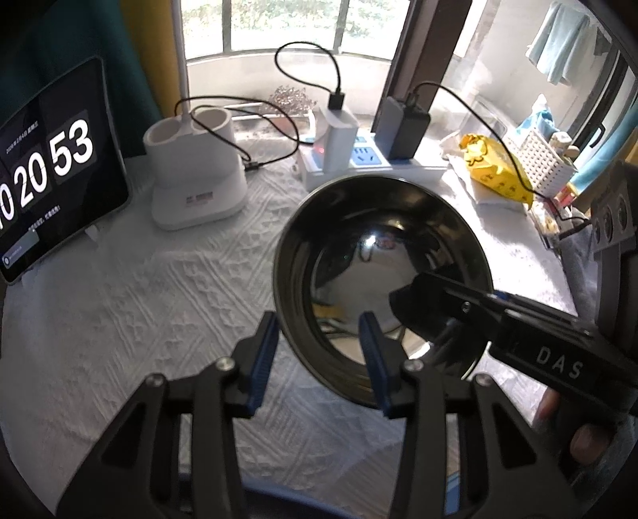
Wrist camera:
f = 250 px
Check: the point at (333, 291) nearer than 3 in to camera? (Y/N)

N

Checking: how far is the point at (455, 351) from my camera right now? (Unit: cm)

11.0

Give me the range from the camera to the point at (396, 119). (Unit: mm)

213

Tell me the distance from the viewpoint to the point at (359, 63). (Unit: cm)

134.5

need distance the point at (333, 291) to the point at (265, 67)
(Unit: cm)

172.7

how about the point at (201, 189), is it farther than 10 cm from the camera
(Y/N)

Y

